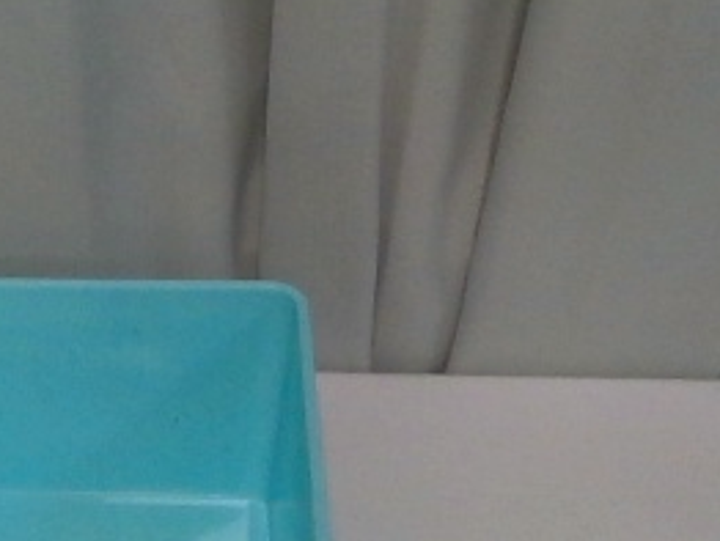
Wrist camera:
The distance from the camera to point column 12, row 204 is 44.7 centimeters.
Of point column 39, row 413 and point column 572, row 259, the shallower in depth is point column 39, row 413.
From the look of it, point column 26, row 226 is 45.4 centimeters from the camera.
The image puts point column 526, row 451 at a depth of 50.7 centimeters.
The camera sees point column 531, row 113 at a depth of 45.0 centimeters.
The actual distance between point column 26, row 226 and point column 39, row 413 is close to 8.2 centimeters.
